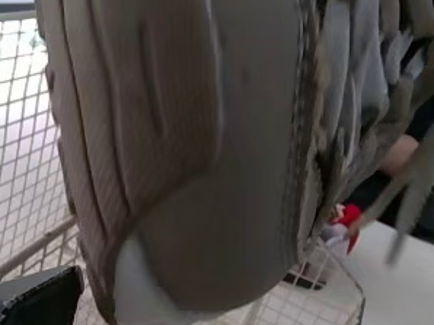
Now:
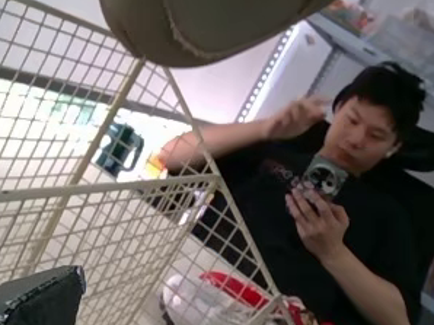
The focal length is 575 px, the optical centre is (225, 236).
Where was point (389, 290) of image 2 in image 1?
[408, 144]
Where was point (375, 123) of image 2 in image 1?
out of view
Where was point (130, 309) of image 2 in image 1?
hidden
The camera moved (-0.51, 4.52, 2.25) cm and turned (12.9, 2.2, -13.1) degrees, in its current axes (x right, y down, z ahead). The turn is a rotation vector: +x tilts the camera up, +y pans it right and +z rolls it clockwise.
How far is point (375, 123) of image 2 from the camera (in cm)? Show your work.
In image 1: out of view, so can't triangulate
Depth: about 101.4 cm
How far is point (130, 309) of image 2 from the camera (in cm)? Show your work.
In image 1: hidden, so can't triangulate
Depth: about 43.2 cm
